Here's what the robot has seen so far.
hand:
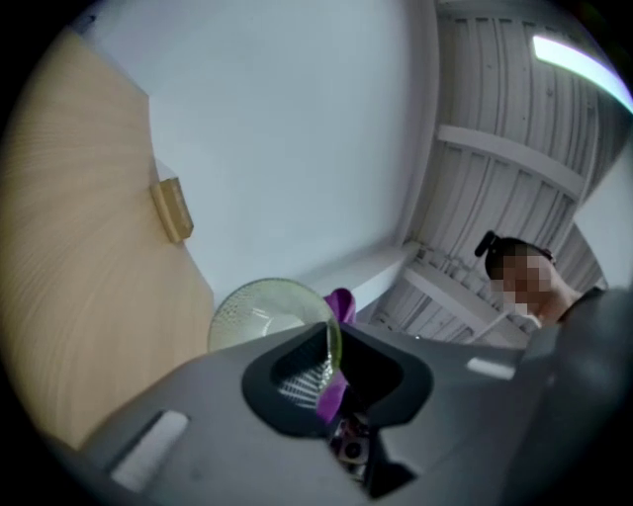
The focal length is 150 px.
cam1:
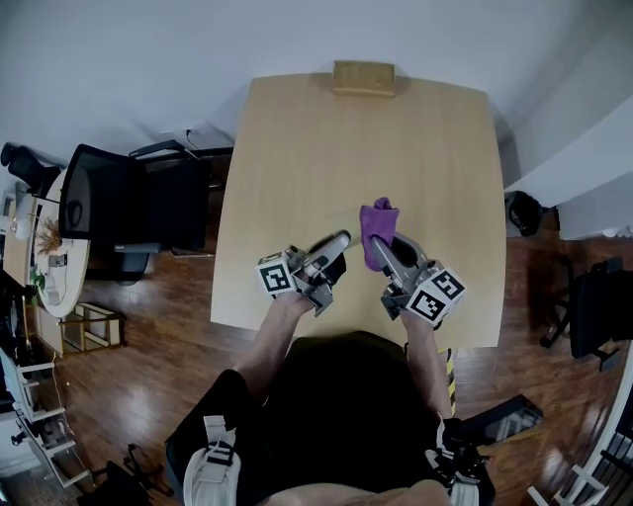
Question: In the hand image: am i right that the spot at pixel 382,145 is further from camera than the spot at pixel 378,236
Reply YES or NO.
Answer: NO

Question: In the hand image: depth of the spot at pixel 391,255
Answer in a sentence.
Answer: The photo places the spot at pixel 391,255 at a depth of 1.462 metres.

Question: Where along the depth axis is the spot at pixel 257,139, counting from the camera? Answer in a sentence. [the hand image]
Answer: Relative to the camera, the spot at pixel 257,139 sits at a depth of 0.494 metres.

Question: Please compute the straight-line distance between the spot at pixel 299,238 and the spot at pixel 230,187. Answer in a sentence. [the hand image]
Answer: The 3D distance between the spot at pixel 299,238 and the spot at pixel 230,187 comes to 0.463 metres.

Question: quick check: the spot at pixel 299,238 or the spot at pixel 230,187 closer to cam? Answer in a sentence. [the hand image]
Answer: Of the spot at pixel 299,238 and the spot at pixel 230,187, nearest the camera position is the spot at pixel 230,187.

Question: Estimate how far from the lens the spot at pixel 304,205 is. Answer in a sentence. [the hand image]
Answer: The spot at pixel 304,205 appears at a camera distance of 0.782 metres.

